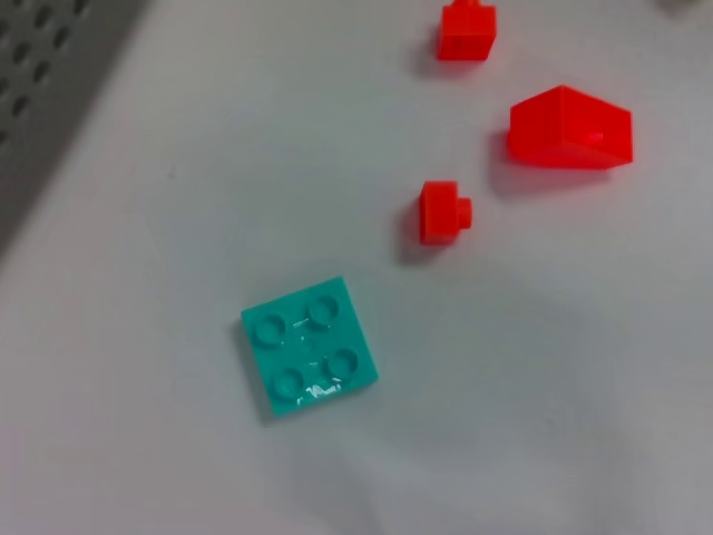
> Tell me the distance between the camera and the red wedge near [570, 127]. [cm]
18.5 centimetres
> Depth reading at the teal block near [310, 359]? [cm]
19.2 centimetres
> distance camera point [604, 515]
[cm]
19.1 centimetres
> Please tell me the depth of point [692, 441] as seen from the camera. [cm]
19.4 centimetres
